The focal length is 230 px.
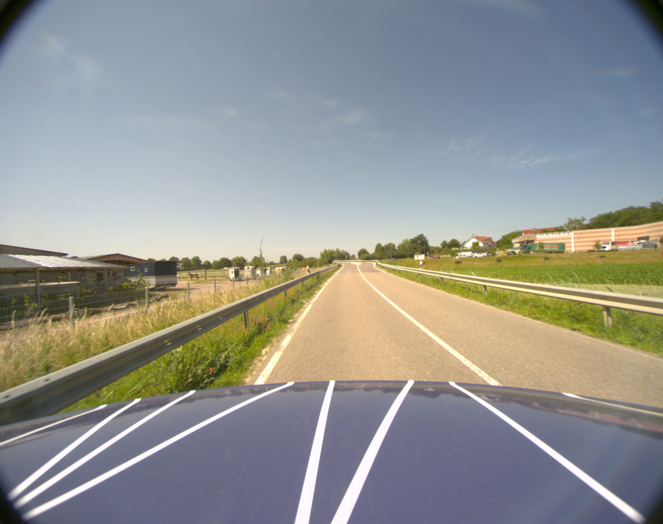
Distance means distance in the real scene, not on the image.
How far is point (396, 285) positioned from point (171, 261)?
27.8 m

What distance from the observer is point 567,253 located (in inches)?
2402

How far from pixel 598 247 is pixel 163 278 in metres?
88.2

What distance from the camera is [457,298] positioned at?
972 cm

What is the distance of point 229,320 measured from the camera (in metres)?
4.69

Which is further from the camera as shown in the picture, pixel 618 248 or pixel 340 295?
pixel 618 248

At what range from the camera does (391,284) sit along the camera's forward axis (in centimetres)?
1532

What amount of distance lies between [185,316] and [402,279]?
48.5ft

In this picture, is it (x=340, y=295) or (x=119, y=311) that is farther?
(x=119, y=311)

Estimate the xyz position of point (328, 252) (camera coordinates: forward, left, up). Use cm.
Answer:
(5648, 117, 295)

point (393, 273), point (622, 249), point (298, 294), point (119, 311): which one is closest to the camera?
point (298, 294)

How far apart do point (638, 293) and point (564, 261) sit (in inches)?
2441

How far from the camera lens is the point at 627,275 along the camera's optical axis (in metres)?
24.8

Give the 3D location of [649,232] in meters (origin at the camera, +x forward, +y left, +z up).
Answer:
(59.18, -80.51, 8.19)

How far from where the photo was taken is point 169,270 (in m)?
28.8

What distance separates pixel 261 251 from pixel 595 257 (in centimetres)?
7769

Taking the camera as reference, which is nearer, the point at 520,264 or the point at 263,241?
the point at 263,241

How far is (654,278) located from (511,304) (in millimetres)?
28433

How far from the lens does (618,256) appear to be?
178 feet

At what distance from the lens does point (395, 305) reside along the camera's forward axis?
862 cm

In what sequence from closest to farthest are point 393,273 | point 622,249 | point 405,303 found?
1. point 405,303
2. point 393,273
3. point 622,249

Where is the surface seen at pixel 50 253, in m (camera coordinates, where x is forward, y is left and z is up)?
(32.98, 39.98, 1.58)

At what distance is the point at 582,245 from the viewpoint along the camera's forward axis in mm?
68995
